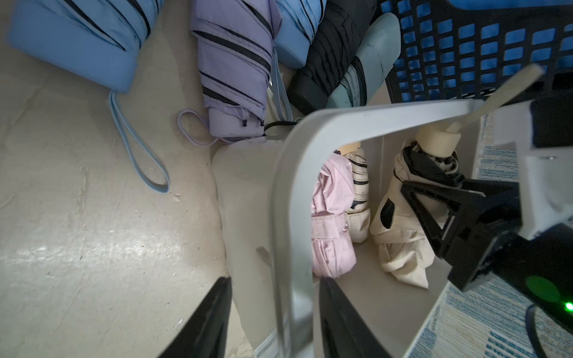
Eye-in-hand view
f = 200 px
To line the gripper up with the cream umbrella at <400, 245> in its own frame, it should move 16 centimeters to the right and 10 centimeters down.
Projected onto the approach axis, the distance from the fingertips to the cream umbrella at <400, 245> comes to 13 centimeters.
